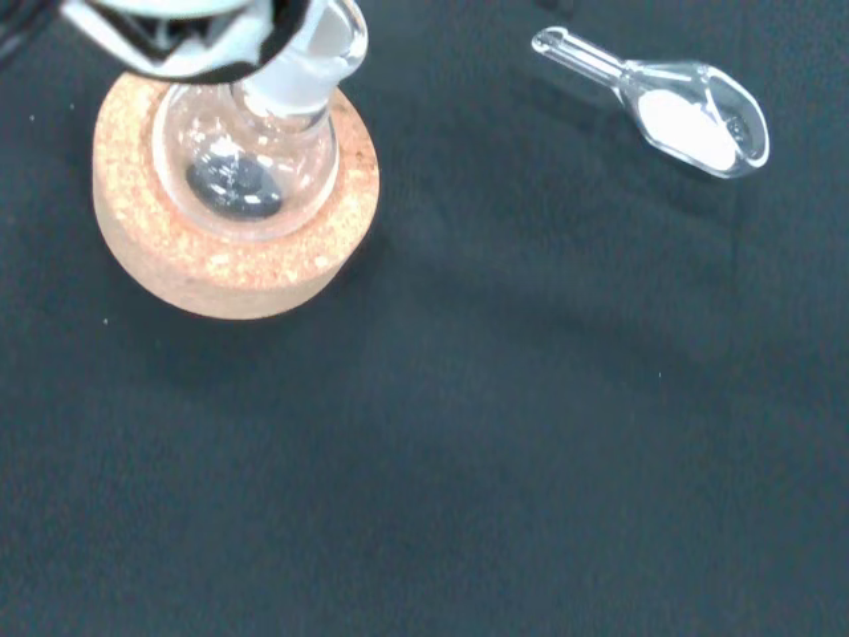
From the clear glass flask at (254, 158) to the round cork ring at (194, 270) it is 34 mm.
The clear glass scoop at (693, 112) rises 23 mm from the table.
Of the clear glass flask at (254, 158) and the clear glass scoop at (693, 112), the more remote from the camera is the clear glass scoop.
